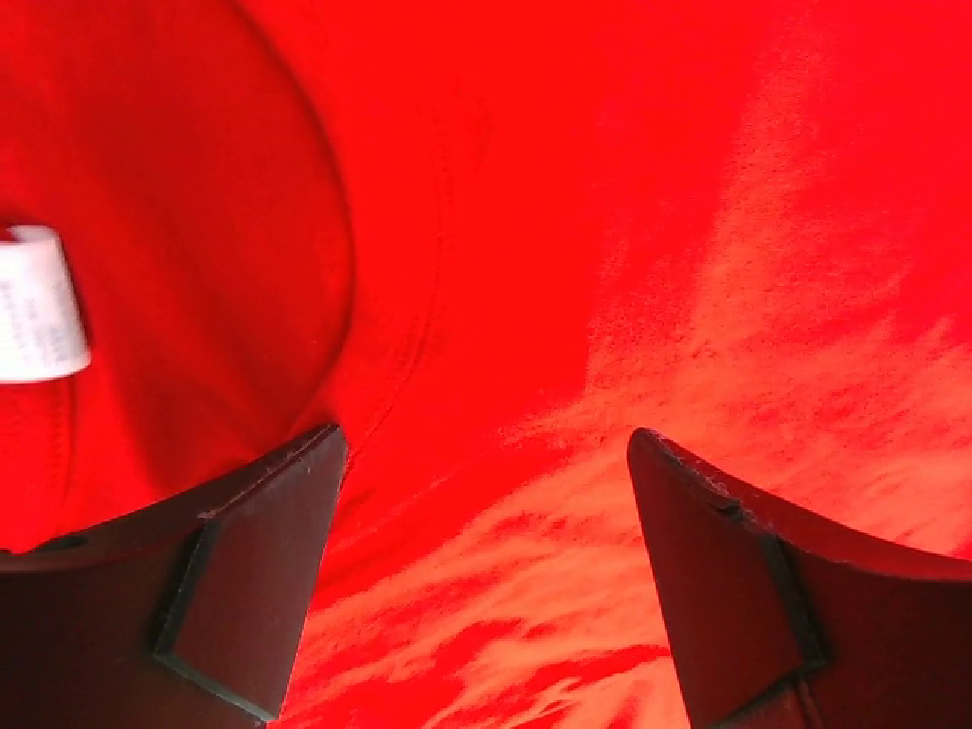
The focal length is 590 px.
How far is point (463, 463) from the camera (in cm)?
16.8
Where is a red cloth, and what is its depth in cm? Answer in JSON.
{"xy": [679, 219], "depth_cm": 15.5}
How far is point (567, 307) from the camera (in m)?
0.156
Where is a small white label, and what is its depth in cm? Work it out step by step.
Pixel: (41, 333)
Edges: (45, 228), (45, 380)
Span in the image = 380 − 228 = 152 px
Physical span ≈ 2.9 cm
Depth = focal length × physical span ÷ span in the image = 590 × 2.9 ÷ 152 = 11.3 cm
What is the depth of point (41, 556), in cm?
6.7
